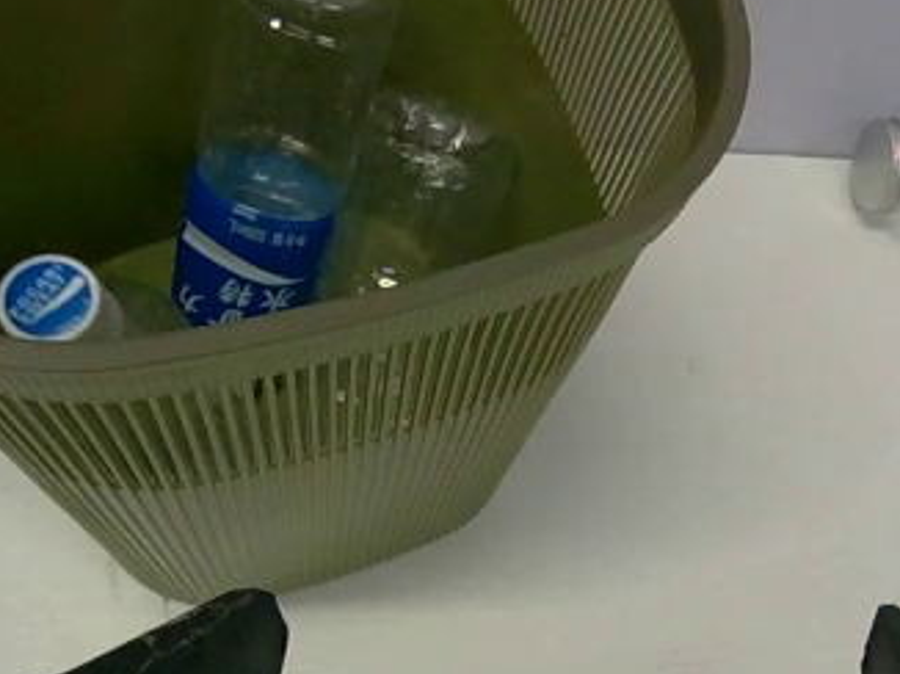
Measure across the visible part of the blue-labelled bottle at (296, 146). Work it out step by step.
Physical size ≈ 6.4 cm
Endpoints: (203, 123), (351, 160)
Size in the image = sqrt((351 - 203)^2 + (160 - 123)^2) = 153 px
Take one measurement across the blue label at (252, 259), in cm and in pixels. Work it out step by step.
Physical size ≈ 5.8 cm
Endpoints: (180, 239), (318, 277)
Size in the image = sqrt((318 - 180)^2 + (277 - 239)^2) = 143 px
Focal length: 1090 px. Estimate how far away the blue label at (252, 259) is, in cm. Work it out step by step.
Depth = focal length * physical size / size in the image = 1090 * 5.8 / 143 = 44.2 cm
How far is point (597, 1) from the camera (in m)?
0.351
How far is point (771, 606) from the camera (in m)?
0.565
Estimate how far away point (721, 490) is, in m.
0.581
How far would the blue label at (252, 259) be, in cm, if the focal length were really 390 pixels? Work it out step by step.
Depth = focal length * physical size / size in the image = 390 * 5.8 / 143 = 15.8 cm
